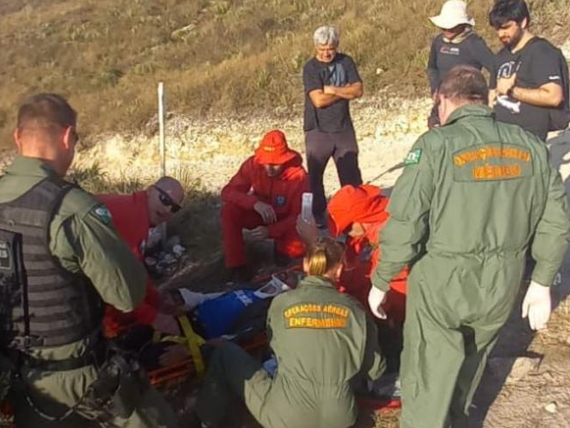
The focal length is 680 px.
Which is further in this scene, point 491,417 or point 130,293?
point 491,417

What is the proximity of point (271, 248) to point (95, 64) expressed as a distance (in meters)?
13.3

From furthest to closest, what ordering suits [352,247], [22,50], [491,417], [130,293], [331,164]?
[22,50], [331,164], [352,247], [491,417], [130,293]

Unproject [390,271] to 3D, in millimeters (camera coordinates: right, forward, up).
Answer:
(443, 2859, -243)

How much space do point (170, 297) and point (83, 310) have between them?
1.91m

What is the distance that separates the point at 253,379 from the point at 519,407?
1468 mm

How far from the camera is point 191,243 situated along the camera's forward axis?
6.83 meters

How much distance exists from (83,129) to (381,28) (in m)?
5.95

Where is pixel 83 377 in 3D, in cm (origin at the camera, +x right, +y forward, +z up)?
(-80, 270, -66)

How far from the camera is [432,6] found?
13.2 m

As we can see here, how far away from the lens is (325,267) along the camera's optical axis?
10.6 ft

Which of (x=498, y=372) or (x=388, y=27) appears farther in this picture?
(x=388, y=27)

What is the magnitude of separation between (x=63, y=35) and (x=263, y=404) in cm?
1996

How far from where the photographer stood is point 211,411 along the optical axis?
11.4ft

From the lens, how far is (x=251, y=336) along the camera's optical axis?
413cm

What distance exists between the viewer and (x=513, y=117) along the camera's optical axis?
176 inches

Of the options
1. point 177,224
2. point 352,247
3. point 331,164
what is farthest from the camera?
point 331,164

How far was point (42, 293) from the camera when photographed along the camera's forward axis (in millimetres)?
2546

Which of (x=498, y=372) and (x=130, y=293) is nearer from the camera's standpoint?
(x=130, y=293)

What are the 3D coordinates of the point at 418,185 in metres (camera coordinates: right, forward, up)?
(0.53, 2.71, 0.11)

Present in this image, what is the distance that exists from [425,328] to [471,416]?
102 centimetres

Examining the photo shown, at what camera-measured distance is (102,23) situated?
21083 mm

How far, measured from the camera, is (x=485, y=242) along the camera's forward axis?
109 inches
